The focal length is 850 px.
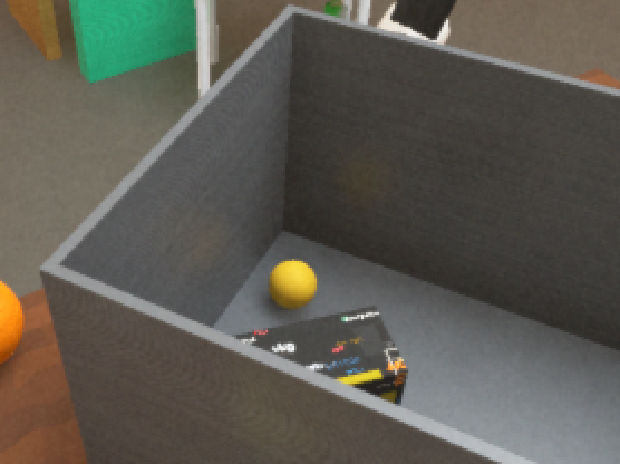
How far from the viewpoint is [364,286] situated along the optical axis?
733mm

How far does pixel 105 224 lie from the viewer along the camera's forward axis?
46.8 cm

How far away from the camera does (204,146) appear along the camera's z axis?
0.558 metres

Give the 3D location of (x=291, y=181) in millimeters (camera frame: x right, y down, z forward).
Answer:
(-17, -42, 734)

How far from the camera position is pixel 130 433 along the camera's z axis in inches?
19.96

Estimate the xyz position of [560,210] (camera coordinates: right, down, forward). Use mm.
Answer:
(178, -14, 640)

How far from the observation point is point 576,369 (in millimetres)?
684

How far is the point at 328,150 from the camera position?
2.280ft

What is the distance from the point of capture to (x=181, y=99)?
2.435 metres

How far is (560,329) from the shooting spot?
2.332 feet

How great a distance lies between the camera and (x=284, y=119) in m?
0.684
